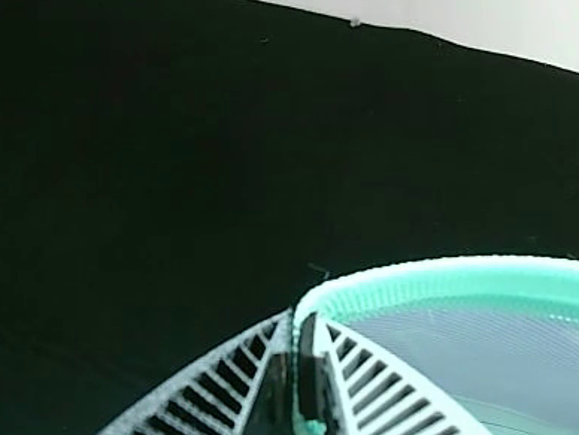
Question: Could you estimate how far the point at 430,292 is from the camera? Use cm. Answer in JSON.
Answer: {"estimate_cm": 16.1}

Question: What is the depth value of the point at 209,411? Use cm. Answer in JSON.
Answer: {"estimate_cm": 10.6}

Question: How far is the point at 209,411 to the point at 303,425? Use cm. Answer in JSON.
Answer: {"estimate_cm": 2.9}

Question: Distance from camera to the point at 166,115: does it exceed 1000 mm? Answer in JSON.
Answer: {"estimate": false}

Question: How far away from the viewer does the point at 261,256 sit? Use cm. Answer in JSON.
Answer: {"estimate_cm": 43.9}

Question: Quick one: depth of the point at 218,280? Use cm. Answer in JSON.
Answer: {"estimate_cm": 42.9}

